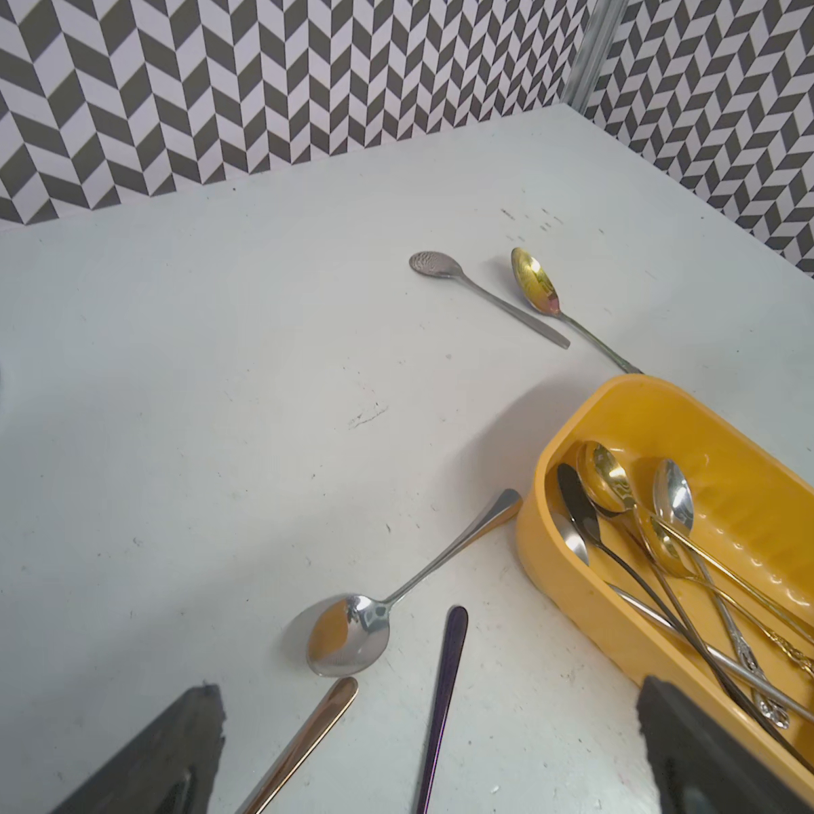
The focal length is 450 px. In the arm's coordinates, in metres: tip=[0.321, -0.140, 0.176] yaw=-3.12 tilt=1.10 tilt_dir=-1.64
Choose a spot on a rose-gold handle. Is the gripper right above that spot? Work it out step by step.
Rose-gold handle: pixel (308, 739)
Going straight down, the gripper lands at: (354, 749)
Gap right in the picture: about -0.023 m
Gap up in the picture: about 0.003 m
Picture right, in the arm's axes = (cos(yaw), sin(yaw)) = (cos(-3.12), sin(-3.12)) = (-1.000, -0.022)
Picture up, in the arm's axes = (-sin(yaw), cos(yaw)) = (0.022, -1.000)
Move = gap right * picture right + gap up * picture up = -0.023 * (-1.000, -0.022) + 0.003 * (0.022, -1.000) = (0.023, -0.002) m
Target = tip + move = (0.321, -0.140) + (0.023, -0.002) = (0.344, -0.142) m
Length of the move = sqrt(0.023^2 + (-0.002)^2) = 0.023 m
Lined up (within 0.02 m)? 0.023 >= 0.02, so no
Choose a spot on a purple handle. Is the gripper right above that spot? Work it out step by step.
Purple handle: pixel (442, 706)
Going straight down, the gripper lands at: (354, 749)
Gap right in the picture: about 0.046 m
Gap up in the picture: about 0.018 m
Picture right, in the arm's axes = (cos(yaw), sin(yaw)) = (cos(-3.12), sin(-3.12)) = (-1.000, -0.022)
Picture up, in the arm's axes = (-sin(yaw), cos(yaw)) = (0.022, -1.000)
Move = gap right * picture right + gap up * picture up = 0.046 * (-1.000, -0.022) + 0.018 * (0.022, -1.000) = (-0.046, -0.019) m
Target = tip + move = (0.321, -0.140) + (-0.046, -0.019) = (0.275, -0.159) m
Length of the move = sqrt((-0.046)^2 + (-0.019)^2) = 0.050 m
Lined up (within 0.02 m)? 0.050 >= 0.02, so no
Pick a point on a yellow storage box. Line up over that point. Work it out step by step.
Yellow storage box: pixel (537, 565)
Going straight down, the gripper lands at: (354, 749)
Gap right in the picture: about 0.099 m
Gap up in the picture: about 0.085 m
Picture right, in the arm's axes = (cos(yaw), sin(yaw)) = (cos(-3.12), sin(-3.12)) = (-1.000, -0.022)
Picture up, in the arm's axes = (-sin(yaw), cos(yaw)) = (0.022, -1.000)
Move = gap right * picture right + gap up * picture up = 0.099 * (-1.000, -0.022) + 0.085 * (0.022, -1.000) = (-0.097, -0.087) m
Target = tip + move = (0.321, -0.140) + (-0.097, -0.087) = (0.224, -0.227) m
Length of the move = sqrt((-0.097)^2 + (-0.087)^2) = 0.130 m
Lined up already (within 0.02 m)? 0.130 >= 0.02, so no
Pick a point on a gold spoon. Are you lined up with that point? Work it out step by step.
Gold spoon: pixel (534, 281)
Going straight down, the gripper lands at: (354, 749)
Gap right in the picture: about 0.146 m
Gap up in the picture: about 0.350 m
Picture right, in the arm's axes = (cos(yaw), sin(yaw)) = (cos(-3.12), sin(-3.12)) = (-1.000, -0.022)
Picture up, in the arm's axes = (-sin(yaw), cos(yaw)) = (0.022, -1.000)
Move = gap right * picture right + gap up * picture up = 0.146 * (-1.000, -0.022) + 0.350 * (0.022, -1.000) = (-0.138, -0.353) m
Target = tip + move = (0.321, -0.140) + (-0.138, -0.353) = (0.183, -0.493) m
Length of the move = sqrt((-0.138)^2 + (-0.353)^2) = 0.379 m
Lined up (within 0.02 m)? 0.379 >= 0.02, so no
